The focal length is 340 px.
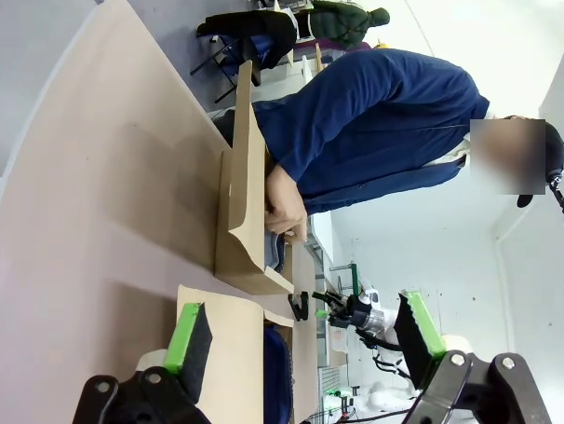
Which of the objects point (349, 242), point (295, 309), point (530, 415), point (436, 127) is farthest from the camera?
point (349, 242)

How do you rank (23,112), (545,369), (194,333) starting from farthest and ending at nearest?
(545,369) > (23,112) > (194,333)

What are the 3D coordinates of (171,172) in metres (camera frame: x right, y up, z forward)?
(-0.152, 0.054, 0.446)

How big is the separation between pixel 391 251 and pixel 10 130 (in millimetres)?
4246

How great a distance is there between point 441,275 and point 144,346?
158.09 inches

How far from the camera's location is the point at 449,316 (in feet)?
11.401

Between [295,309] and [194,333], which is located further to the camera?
[295,309]

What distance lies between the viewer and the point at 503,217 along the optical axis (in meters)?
3.433

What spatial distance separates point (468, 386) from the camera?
0.083 metres

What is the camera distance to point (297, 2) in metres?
3.362

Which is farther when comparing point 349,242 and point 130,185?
point 349,242

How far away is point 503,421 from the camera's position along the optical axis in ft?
0.232

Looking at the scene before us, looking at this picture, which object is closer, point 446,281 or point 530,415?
point 530,415

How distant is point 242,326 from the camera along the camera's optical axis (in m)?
0.410

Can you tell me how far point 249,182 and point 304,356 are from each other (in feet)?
2.600

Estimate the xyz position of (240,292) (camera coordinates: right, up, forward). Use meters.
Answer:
(-0.077, -0.148, 0.609)

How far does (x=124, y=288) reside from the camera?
0.326 m

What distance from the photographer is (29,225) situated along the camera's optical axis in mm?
223

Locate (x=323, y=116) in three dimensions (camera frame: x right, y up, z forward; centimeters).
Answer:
(7.2, 16.7, 57.3)

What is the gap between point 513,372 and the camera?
77 mm

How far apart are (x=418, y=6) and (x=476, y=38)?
606mm

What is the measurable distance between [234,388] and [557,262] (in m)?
3.147

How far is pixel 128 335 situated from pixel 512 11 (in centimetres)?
333.7
